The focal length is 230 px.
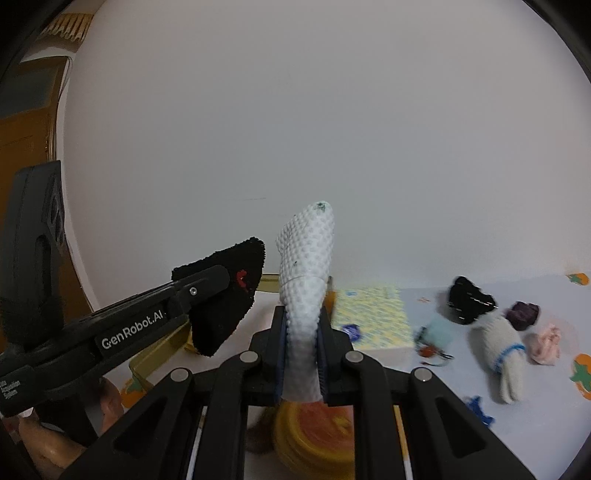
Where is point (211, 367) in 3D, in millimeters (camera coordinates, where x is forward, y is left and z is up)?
(249, 109, -147)

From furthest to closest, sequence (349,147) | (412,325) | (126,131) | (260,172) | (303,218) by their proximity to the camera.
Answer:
(126,131) > (260,172) > (349,147) > (412,325) > (303,218)

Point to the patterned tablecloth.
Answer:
(546,413)

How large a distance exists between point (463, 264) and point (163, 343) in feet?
1.624

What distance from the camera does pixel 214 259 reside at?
0.175 m

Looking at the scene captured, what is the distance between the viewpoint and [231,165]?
15.39 inches

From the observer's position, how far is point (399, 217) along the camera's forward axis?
1.103ft

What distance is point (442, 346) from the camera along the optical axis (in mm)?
218

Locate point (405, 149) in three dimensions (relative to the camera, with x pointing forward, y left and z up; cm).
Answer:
(29.2, -16.3, 15.4)

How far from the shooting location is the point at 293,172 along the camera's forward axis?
0.363m

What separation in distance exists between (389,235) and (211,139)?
1.214 ft

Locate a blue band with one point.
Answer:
(509, 351)

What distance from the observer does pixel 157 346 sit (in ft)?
0.828

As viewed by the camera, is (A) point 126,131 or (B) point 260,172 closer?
(B) point 260,172

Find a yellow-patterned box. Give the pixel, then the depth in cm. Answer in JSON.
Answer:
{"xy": [373, 319], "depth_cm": 22.9}

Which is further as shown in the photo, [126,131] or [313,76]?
[126,131]

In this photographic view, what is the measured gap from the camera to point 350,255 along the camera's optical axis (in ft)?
1.273

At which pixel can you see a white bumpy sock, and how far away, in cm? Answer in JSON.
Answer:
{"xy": [308, 266], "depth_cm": 11.4}

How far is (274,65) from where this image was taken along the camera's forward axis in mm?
287

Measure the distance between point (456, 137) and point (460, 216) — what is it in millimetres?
128

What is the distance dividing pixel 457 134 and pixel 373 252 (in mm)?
247
